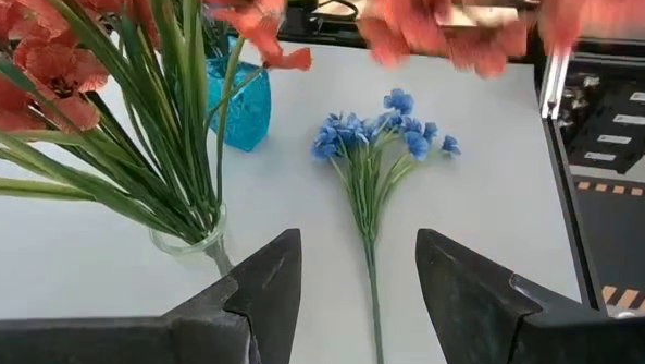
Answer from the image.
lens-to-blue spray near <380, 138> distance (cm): 43.5
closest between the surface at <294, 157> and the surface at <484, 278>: surface at <484, 278>
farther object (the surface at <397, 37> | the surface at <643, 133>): surface at <643, 133>
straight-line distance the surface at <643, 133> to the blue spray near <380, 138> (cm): 45.9
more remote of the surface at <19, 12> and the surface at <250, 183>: surface at <250, 183>
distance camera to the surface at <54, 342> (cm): 3.5
